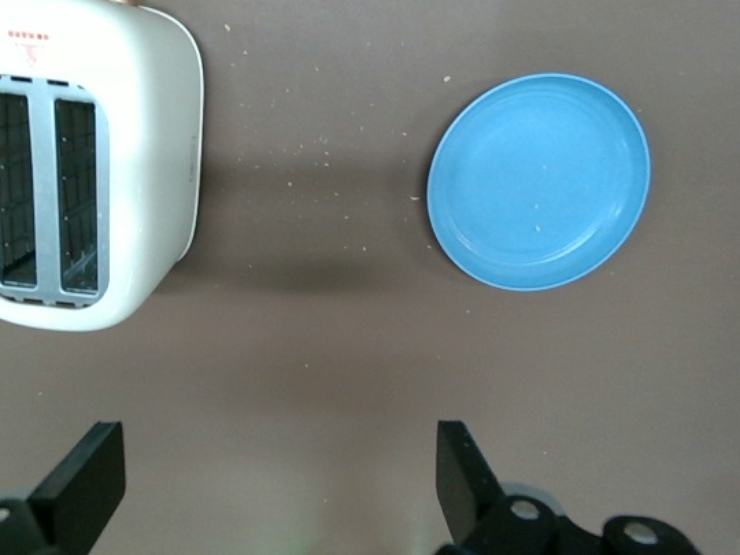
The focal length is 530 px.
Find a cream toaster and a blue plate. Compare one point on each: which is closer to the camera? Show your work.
Cream toaster: pixel (71, 214), depth ≈ 35.7 cm
Blue plate: pixel (539, 182), depth ≈ 48.9 cm
Depths: 35.7 < 48.9
Closer to the camera: cream toaster
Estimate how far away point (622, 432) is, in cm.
57.9
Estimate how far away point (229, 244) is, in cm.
51.6
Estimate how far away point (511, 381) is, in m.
0.56
